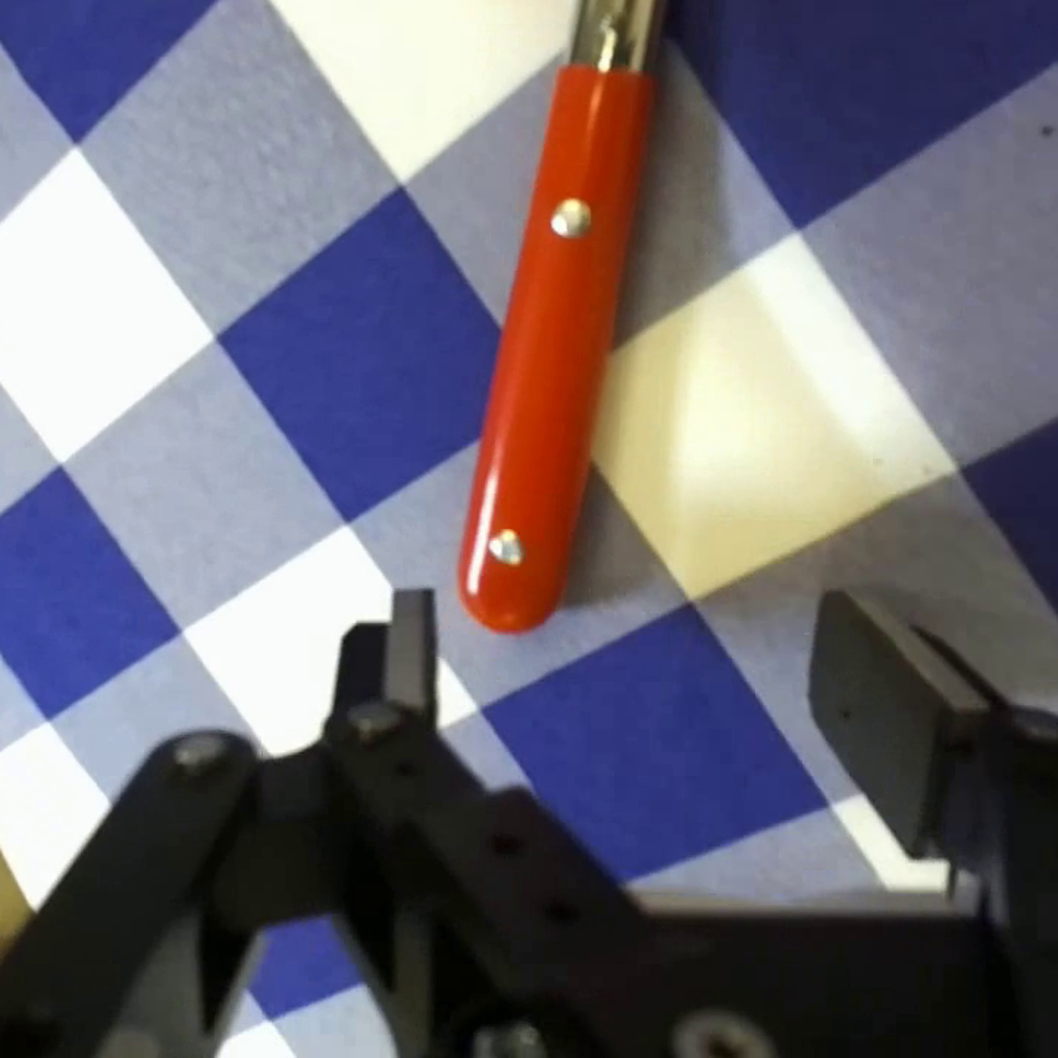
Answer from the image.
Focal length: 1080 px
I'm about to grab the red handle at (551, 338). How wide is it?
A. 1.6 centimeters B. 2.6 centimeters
A
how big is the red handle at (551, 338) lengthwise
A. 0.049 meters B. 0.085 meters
B
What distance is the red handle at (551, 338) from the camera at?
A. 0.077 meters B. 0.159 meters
B
